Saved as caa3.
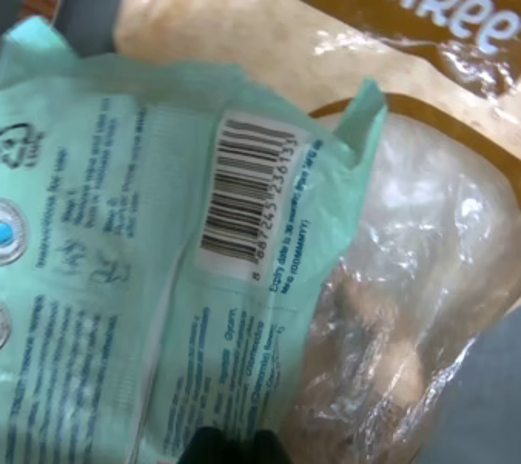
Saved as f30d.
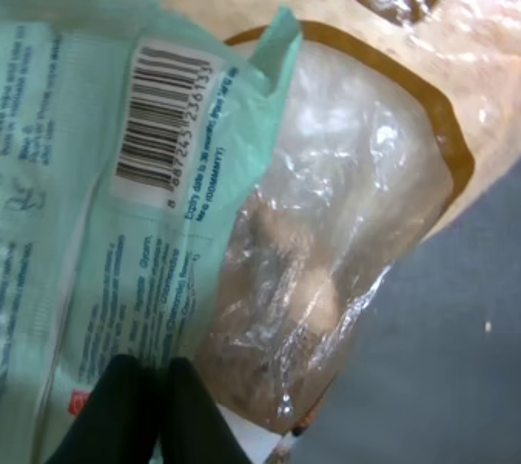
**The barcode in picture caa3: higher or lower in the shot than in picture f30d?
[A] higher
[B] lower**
B

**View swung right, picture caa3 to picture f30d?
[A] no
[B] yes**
B

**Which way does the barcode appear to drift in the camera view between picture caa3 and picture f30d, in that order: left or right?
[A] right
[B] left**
B

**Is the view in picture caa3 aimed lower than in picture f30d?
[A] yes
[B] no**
B

